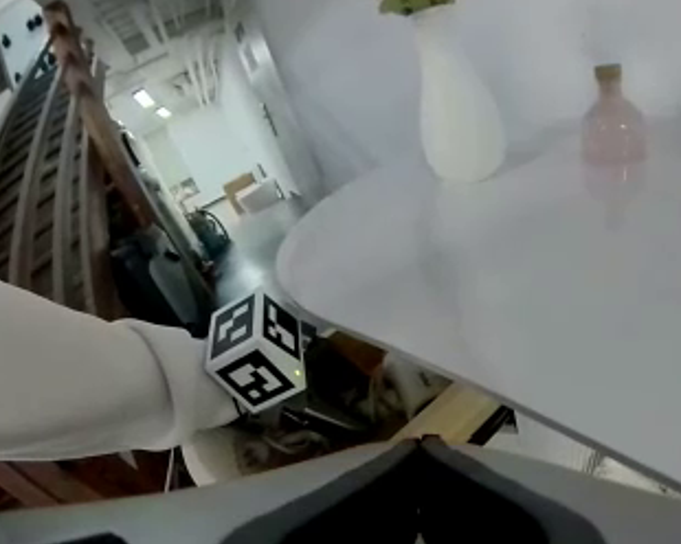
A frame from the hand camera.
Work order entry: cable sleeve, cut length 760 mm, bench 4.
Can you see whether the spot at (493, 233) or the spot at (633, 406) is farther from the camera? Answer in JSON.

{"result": "spot at (493, 233)"}

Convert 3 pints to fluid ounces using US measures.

Three US pints equal 48 US fluid ounces.

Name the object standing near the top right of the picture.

A pink bottle with a stopper

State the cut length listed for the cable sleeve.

The cut length listed for the cable sleeve is 760 mm.

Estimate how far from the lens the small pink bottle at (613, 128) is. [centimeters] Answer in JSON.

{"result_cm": 26.5}

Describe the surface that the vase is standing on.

The vase is standing on a smooth, shiny white tabletop.

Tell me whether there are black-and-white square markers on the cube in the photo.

Yes, there are.

